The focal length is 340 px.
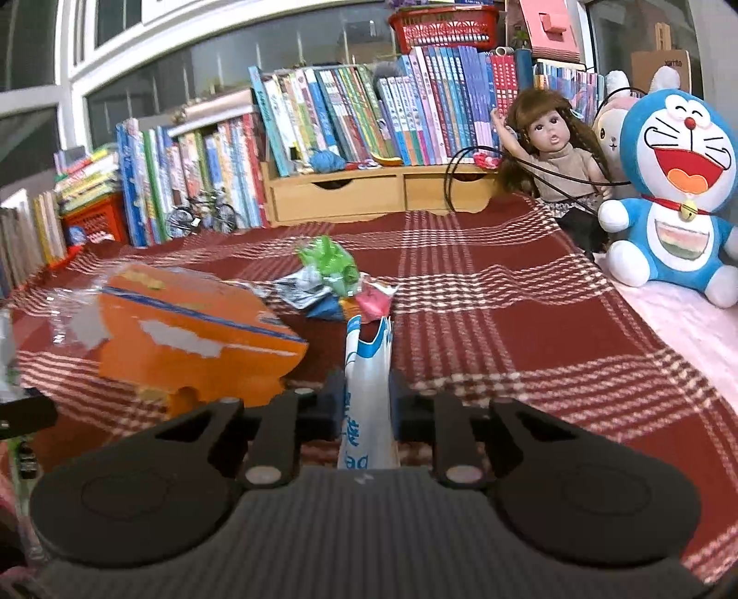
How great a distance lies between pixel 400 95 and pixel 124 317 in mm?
555

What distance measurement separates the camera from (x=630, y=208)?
304 millimetres

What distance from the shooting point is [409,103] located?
1.770ft

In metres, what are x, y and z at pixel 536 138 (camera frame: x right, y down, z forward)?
(0.256, -0.233, 0.432)

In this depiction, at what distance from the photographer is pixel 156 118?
598 millimetres

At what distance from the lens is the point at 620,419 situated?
158 mm

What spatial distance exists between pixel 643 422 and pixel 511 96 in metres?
0.587

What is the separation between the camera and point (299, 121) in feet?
1.995

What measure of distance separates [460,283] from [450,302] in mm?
36

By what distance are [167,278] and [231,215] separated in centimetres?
47.3

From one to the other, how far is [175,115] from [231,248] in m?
0.405

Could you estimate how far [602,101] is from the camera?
42.5cm

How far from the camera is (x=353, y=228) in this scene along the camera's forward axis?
0.538 m

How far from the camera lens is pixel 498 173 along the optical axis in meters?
0.531

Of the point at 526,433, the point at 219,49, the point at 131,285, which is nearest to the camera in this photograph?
the point at 526,433

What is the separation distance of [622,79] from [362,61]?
2.028 ft

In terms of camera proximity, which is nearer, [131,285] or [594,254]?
[131,285]

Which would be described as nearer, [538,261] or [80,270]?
[538,261]

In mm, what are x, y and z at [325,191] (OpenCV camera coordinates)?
(-71, -187, 610)

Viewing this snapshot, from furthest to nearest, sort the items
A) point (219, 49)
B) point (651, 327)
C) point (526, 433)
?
1. point (219, 49)
2. point (651, 327)
3. point (526, 433)

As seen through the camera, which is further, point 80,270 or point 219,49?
point 219,49

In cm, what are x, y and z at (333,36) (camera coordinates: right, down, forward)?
(-8.0, -66.3, 70.5)

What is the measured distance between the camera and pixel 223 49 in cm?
72.1
